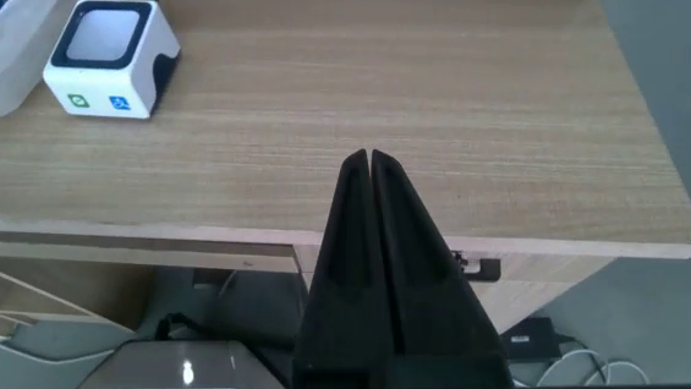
Estimate the camera's range to the spot at (61, 370).

894 mm

Estimate the camera's range to the scanner at (110, 56).

370 mm

Estimate the camera's range to the spot at (142, 29).

375 mm

Estimate the camera's range to the spot at (111, 49).

373 mm

Estimate the camera's range to the spot at (78, 65).

361 mm

Estimate the camera's range to the spot at (639, 244).

335 mm

Work out how far the spot at (673, 234) is from the camera's viewpoint.

338 mm

